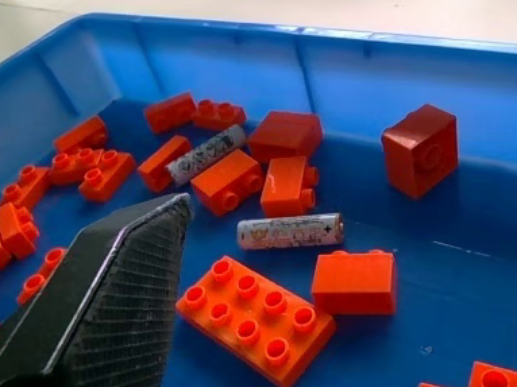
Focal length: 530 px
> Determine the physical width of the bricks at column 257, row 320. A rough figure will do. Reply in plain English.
The width of the bricks at column 257, row 320 is 0.03 m.
